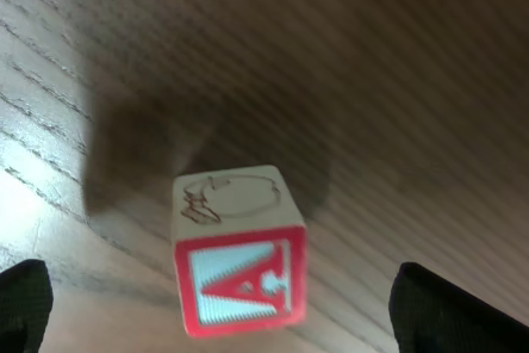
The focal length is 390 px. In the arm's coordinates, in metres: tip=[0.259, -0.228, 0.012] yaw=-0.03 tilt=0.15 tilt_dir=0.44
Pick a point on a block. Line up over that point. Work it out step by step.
Block: at (236, 217)
Where the gripper would land: (213, 282)
Gap right in the picture ~ 0.005 m
Gap up in the picture ~ 0.018 m
Picture right, in the arm's axes = (cos(yaw), sin(yaw)) = (cos(-0.03), sin(-0.03)) = (1.000, -0.030)
Picture up, in the arm's axes = (-sin(yaw), cos(yaw)) = (0.030, 1.000)
Move = gap right * picture right + gap up * picture up = 0.005 * (1.000, -0.030) + 0.018 * (0.030, 1.000) = (0.006, 0.018) m
New position = tip + move = (0.259, -0.228) + (0.006, 0.018) = (0.265, -0.210) m
Length of the move = sqrt(0.006**2 + 0.018**2) = 0.019 m
Already lined up (within 0.02 m)? 0.019 < 0.02, so yes
